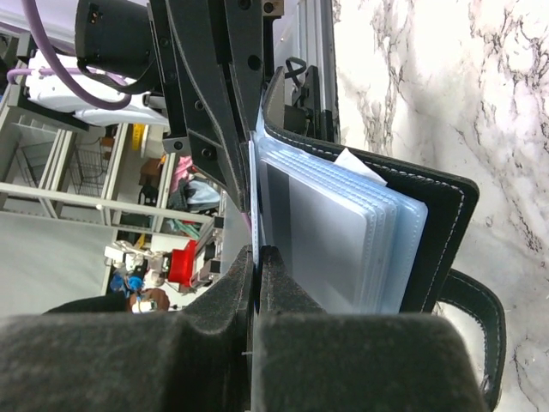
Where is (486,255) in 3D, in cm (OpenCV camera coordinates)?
(12.5, 2.8, 19.8)

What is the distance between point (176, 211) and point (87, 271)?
2.796 ft

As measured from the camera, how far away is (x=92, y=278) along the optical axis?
7.604 feet

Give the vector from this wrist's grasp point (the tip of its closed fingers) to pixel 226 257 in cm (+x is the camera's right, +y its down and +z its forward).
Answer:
(-11.4, 9.7, 64.3)

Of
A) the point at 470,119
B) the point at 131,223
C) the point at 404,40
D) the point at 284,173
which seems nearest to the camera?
the point at 284,173

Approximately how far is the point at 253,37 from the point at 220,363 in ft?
0.54

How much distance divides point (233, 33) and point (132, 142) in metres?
2.29

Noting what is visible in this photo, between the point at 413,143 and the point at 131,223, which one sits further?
the point at 131,223

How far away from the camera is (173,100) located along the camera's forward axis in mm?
216

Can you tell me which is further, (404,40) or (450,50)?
(404,40)

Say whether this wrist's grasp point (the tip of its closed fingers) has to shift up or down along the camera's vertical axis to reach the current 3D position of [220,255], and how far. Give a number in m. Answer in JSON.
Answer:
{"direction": "down", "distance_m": 0.100}

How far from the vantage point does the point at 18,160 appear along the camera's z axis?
2.02 meters

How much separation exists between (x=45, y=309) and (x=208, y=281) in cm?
191.4

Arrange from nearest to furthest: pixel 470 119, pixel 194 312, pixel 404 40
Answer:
1. pixel 194 312
2. pixel 470 119
3. pixel 404 40

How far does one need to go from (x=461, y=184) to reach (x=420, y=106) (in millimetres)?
191

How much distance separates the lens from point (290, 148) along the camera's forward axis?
13.7 centimetres

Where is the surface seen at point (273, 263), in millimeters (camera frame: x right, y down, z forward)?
(-1, 19, 118)

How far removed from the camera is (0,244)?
2.17 m

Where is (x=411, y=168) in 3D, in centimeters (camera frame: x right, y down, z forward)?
(4.6, -1.4, 11.4)

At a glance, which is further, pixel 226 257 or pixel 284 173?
pixel 226 257

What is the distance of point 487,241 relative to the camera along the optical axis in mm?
199

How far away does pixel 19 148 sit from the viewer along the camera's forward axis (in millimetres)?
2030

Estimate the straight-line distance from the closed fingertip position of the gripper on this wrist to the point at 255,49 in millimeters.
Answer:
103

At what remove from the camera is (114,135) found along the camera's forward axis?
2190 millimetres

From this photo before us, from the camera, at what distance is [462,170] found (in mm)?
224

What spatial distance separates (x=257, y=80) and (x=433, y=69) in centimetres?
16.8

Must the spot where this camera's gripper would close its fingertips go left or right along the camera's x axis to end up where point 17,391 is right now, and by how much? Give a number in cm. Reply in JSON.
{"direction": "left", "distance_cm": 1.7}
